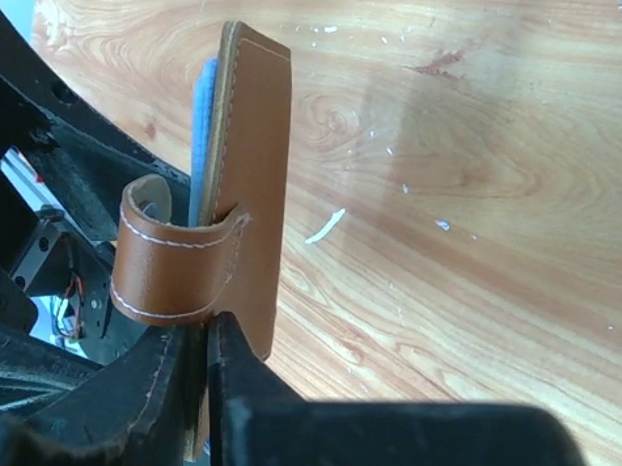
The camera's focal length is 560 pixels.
**closer one? the surface at column 113, row 343 / the tab clasp at pixel column 177, row 265
Use a full sentence.**
In the comparison between the surface at column 113, row 343 and the tab clasp at pixel column 177, row 265, the closer to the camera is the tab clasp at pixel column 177, row 265.

**If I'm looking through this camera, how far away is the surface at column 210, row 365? Use a full sentence.**
Judging by eye, the surface at column 210, row 365 is 9.8 centimeters from the camera.

**Could you tell me how far apart the tab clasp at pixel column 177, row 265 and the surface at column 149, row 337 really are? Use a full sentence.**
Measured in 3D, the distance from the tab clasp at pixel column 177, row 265 to the surface at column 149, row 337 is 1.7 centimeters.

**what is distance of the surface at column 149, row 337 to the camera
Use a full sentence.**
The surface at column 149, row 337 has a depth from the camera of 11.2 centimeters.

**Quick one: depth of the surface at column 72, row 382? Use a full sentence.**
The distance from the camera to the surface at column 72, row 382 comes out to 13.3 centimeters.

**Nearer to camera: the surface at column 163, row 327, or the surface at column 589, row 399? Use a full sentence.**
From the camera's viewpoint, the closer of the surface at column 163, row 327 and the surface at column 589, row 399 is the surface at column 163, row 327.

